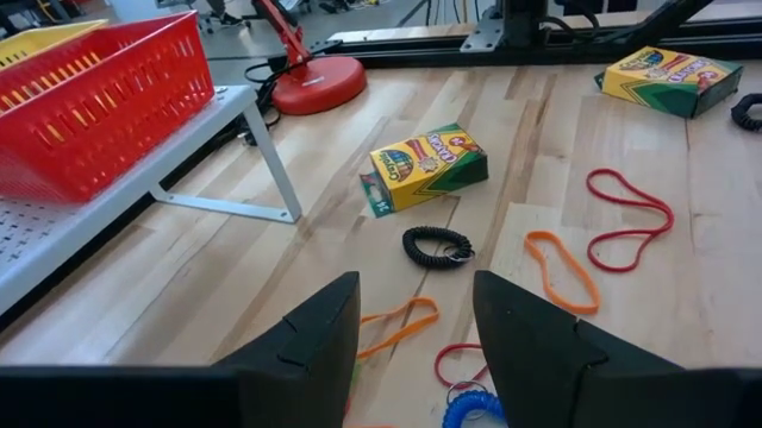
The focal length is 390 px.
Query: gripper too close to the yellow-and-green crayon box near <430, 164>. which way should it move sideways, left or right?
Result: Left
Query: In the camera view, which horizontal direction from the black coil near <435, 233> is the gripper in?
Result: Left
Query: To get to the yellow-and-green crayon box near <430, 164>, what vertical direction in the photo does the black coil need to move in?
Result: Up
